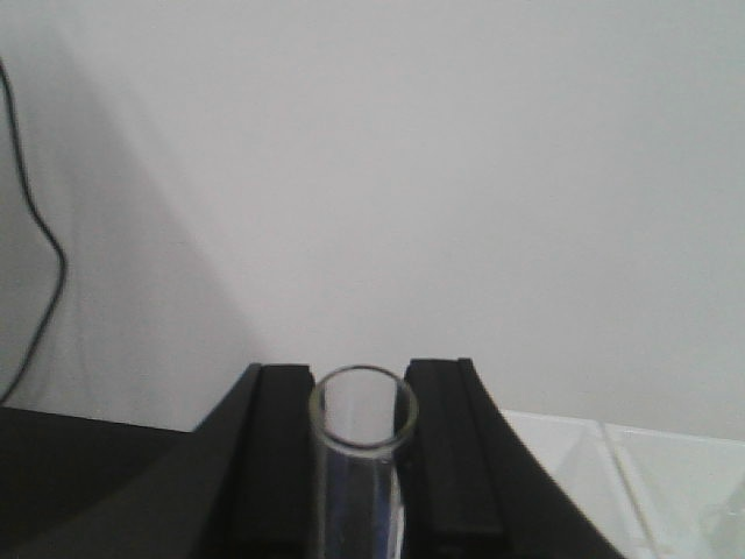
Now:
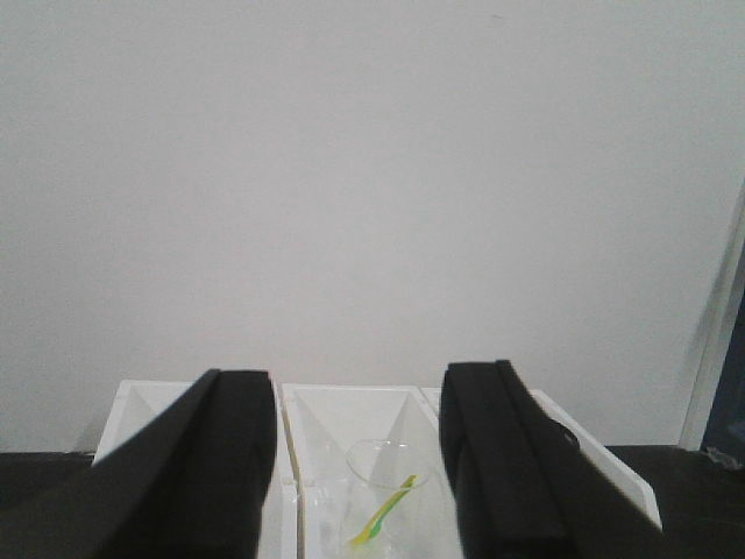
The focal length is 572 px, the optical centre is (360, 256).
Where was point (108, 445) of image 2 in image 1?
hidden
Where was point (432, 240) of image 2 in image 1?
out of view
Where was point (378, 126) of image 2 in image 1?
[716, 136]
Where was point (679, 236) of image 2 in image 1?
out of view
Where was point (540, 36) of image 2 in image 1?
out of view
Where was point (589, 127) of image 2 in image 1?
out of view
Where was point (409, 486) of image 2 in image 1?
out of view
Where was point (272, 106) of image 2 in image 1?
[589, 123]
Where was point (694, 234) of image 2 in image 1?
out of view
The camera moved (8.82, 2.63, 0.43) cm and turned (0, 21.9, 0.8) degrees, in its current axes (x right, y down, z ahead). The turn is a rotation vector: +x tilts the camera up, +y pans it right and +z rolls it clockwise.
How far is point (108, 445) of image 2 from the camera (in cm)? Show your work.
Same point in image 1: hidden, so can't triangulate
Estimated depth ≈ 48.2 cm
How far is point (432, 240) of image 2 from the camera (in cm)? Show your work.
Same point in image 1: out of view, so can't triangulate
Estimated depth ≈ 68.8 cm
